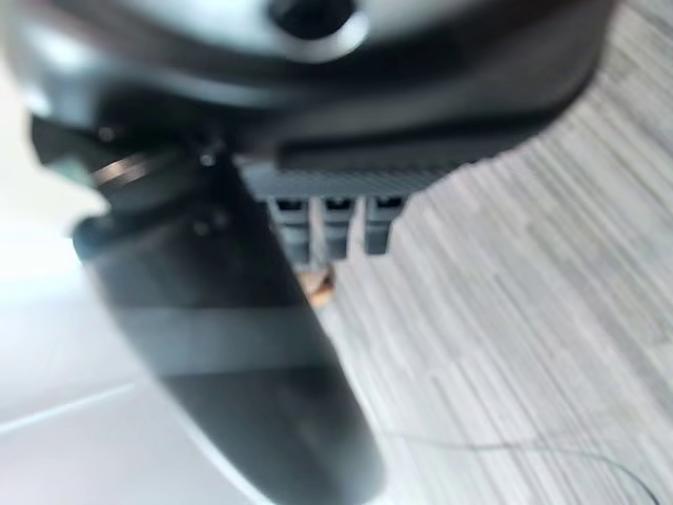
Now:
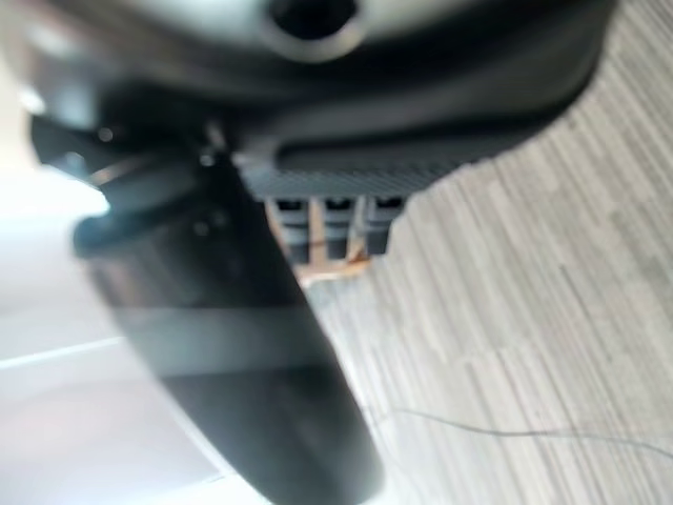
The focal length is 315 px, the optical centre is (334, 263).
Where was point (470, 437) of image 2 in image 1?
[448, 451]
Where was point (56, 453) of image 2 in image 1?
out of view
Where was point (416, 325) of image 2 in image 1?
[383, 347]
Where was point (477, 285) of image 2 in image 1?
[430, 301]
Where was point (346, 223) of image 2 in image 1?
on the gripper
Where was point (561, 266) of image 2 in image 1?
[494, 275]
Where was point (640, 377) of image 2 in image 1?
[578, 367]
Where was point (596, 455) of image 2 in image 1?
[558, 448]
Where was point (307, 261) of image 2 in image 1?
on the gripper
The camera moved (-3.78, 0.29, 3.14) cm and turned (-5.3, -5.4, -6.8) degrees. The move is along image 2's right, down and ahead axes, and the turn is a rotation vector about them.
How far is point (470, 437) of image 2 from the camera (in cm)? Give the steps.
Same point in image 1: (448, 451)
Lens distortion: small
With the camera's turn undone = (448, 451) rotated by (5.3, 5.4, 6.8) degrees = (454, 433)
Disparity in x = 454 − 470 = -16 px
Pixels from centre = 454 − 334 = 120 px
Depth = (focal length × move right − pixels from centre × move ahead) ÷ disparity = (315 × (-3.78) − 120 × 3.14) ÷ (-16) = (-1190.7 − 376.8) ÷ (-16) = -1567.5 ÷ (-16) = 98.0 cm
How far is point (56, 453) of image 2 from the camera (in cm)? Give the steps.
Same point in image 1: out of view, so can't triangulate
Depth ≈ 174.4 cm
